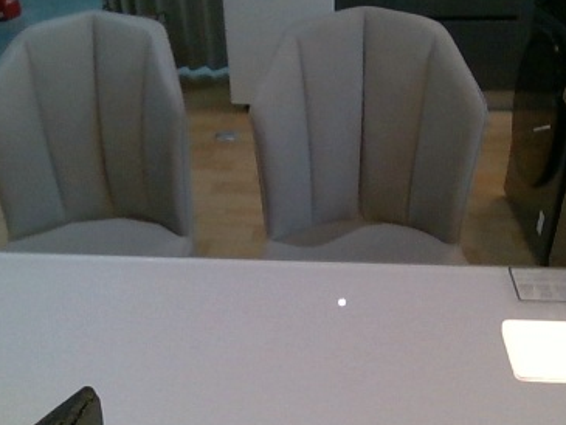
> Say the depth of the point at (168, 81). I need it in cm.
128.6 cm
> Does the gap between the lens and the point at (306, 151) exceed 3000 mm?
No
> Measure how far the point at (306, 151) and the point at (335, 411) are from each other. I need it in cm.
81.1 cm
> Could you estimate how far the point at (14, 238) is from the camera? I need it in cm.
144.5 cm
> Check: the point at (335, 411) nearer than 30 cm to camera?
No
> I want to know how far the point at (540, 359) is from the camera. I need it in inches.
25.3 in
